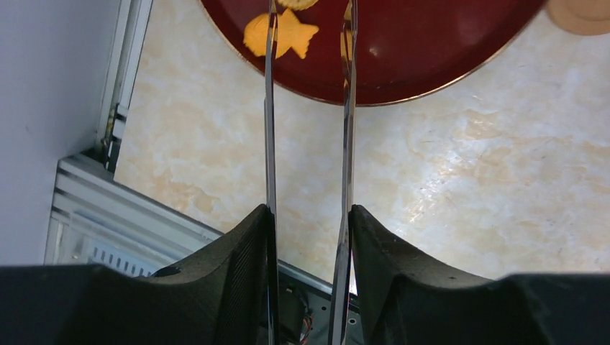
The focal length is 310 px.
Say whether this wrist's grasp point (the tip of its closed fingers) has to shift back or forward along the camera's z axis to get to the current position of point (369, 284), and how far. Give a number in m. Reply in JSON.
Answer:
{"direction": "back", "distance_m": 0.050}

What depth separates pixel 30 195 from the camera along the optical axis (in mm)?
348

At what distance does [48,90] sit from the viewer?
0.303 meters

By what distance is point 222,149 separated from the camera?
1.091 ft

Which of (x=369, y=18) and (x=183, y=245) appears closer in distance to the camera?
(x=369, y=18)

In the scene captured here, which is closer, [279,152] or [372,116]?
[372,116]

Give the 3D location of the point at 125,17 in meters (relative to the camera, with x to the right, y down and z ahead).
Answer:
(-0.200, -0.168, 0.333)

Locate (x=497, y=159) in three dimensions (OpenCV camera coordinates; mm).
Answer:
(182, -13, 300)

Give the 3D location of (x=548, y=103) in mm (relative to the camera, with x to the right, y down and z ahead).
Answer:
(214, -62, 275)

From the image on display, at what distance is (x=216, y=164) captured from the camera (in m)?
0.340

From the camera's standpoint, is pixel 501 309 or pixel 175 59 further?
pixel 175 59

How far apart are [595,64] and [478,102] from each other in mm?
94

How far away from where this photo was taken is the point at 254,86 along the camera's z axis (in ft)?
0.994

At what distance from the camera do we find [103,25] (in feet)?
1.069

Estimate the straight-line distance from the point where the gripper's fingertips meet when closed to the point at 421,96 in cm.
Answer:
16.7

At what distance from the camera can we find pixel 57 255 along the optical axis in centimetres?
42.3

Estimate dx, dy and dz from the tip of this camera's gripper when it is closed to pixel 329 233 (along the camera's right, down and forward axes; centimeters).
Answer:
(2.2, 5.1, 20.7)

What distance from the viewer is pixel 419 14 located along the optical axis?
258 mm

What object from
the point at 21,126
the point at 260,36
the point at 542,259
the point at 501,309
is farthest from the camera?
the point at 542,259

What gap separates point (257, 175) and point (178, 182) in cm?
9.4

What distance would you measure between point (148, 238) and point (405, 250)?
0.381m

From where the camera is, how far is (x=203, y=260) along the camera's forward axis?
8.1cm

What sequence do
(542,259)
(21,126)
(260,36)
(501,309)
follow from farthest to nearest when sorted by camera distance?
(542,259), (21,126), (260,36), (501,309)

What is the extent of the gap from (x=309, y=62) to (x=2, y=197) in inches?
13.35

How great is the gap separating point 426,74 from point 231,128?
0.636 feet

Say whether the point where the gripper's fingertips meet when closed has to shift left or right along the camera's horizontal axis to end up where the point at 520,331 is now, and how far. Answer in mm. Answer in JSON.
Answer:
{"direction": "right", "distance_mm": 24}

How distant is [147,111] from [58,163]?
0.470ft
